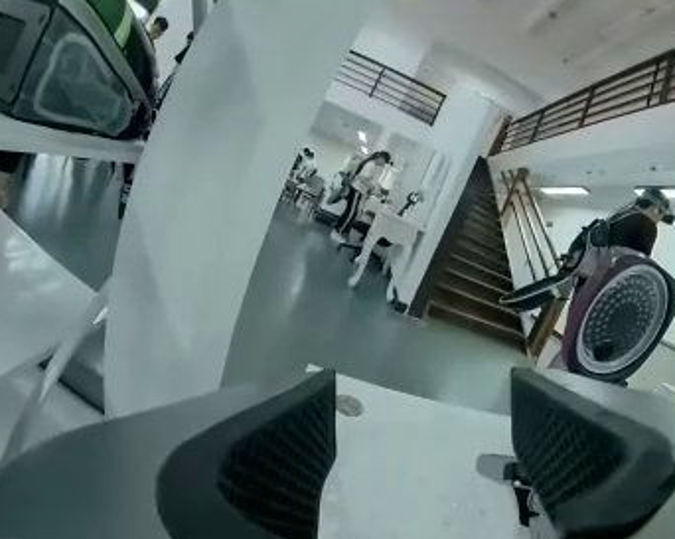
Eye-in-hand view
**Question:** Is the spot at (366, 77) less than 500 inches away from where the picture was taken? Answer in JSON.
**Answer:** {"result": true}

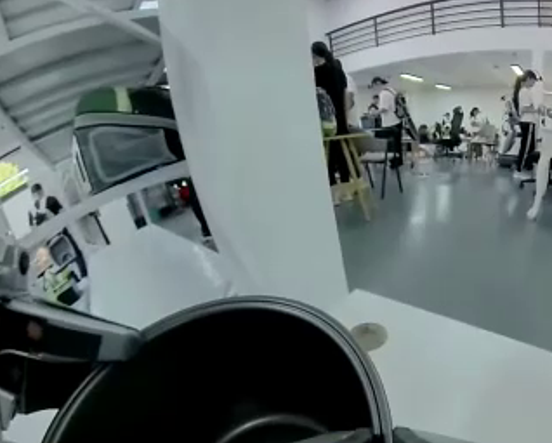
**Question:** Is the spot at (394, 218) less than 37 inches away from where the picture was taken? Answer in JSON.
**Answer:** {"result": false}

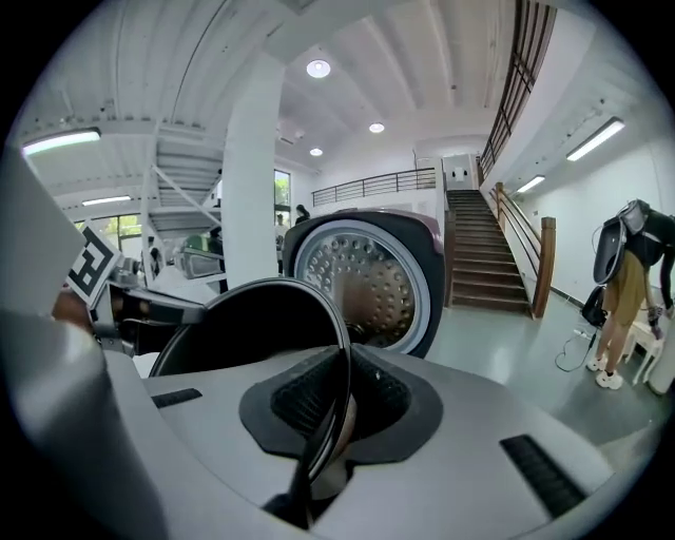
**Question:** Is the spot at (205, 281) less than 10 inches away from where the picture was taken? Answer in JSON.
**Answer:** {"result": false}

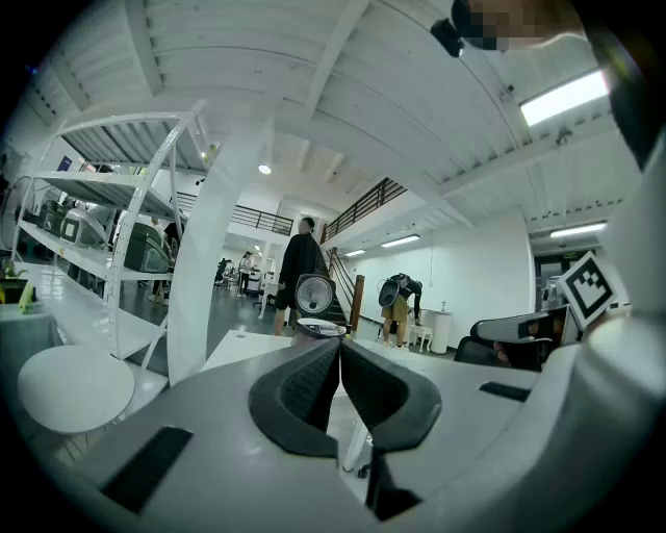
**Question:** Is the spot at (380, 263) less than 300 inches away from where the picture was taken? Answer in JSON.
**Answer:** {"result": true}

